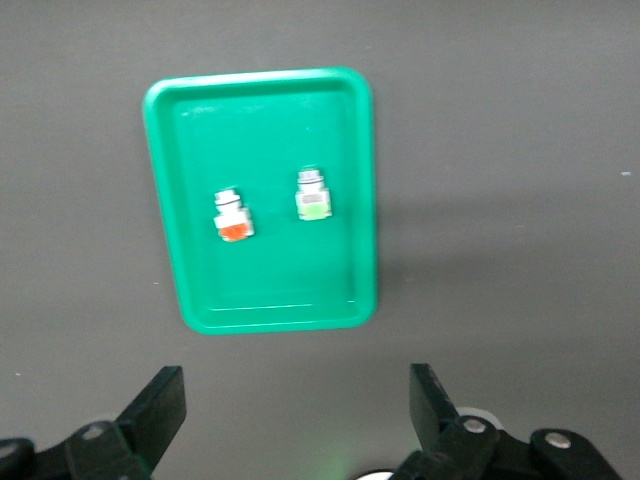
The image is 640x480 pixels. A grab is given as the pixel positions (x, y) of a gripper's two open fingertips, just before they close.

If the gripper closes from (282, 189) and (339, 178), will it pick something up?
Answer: Yes

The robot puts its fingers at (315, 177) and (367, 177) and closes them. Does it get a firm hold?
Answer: No

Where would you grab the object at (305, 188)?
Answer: [[290, 196], [335, 188]]

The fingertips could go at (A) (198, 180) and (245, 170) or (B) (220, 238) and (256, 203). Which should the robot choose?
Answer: B

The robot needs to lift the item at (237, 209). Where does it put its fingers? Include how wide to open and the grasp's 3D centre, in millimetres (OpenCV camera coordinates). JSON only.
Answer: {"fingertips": [[212, 217], [255, 207]], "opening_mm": 59, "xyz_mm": [-116, -42, 505]}

